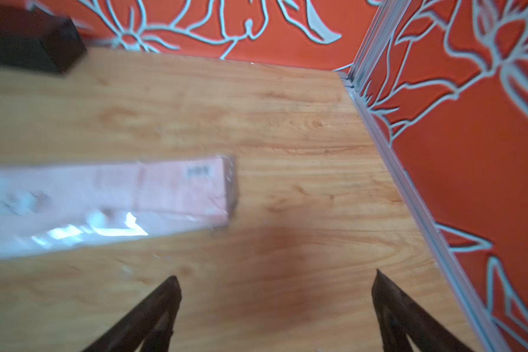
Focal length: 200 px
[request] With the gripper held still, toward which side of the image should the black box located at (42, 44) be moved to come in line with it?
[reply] Right
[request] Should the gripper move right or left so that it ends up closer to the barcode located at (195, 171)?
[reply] Left
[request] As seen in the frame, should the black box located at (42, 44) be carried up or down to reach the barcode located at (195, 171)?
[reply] Down
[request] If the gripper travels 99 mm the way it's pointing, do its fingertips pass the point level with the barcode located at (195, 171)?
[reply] No
